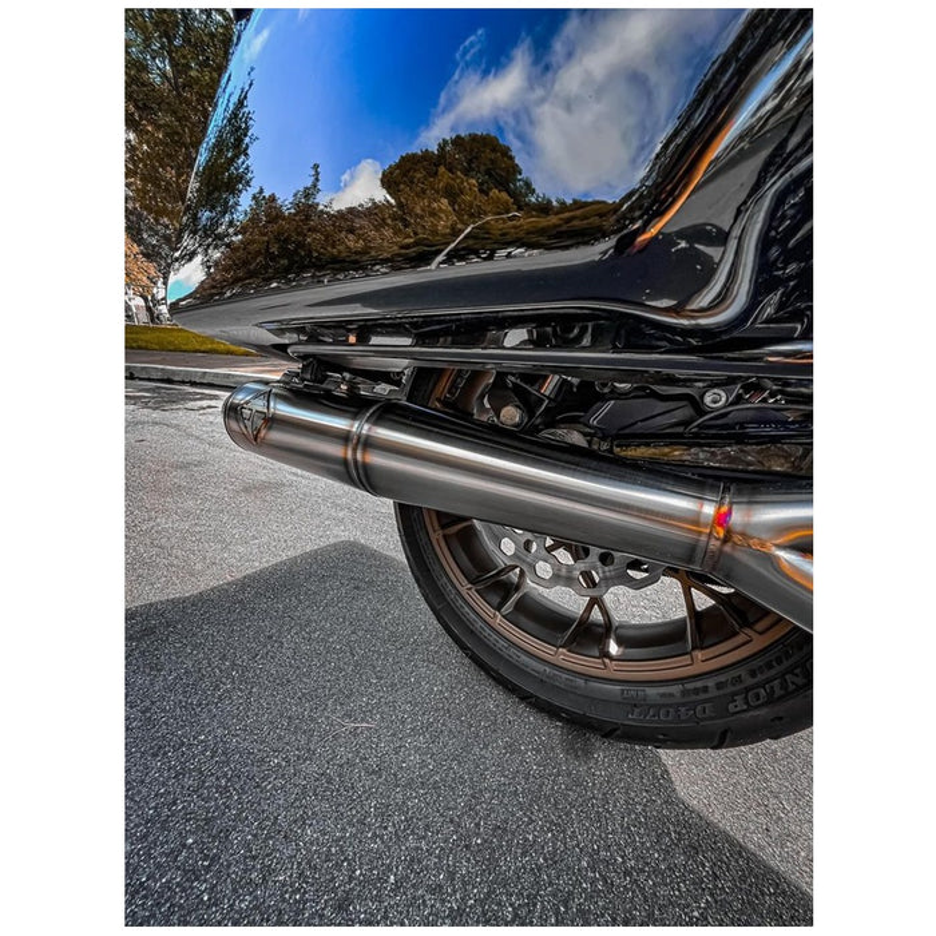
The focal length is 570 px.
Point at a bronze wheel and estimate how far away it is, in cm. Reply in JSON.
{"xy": [610, 633], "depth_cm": 78.1}
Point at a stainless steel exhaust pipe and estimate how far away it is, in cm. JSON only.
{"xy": [542, 487], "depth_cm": 58.4}
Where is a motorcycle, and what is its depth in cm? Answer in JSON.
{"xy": [544, 336], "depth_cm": 54.1}
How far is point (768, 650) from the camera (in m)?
0.65
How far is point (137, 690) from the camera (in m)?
0.78
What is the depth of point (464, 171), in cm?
48.5
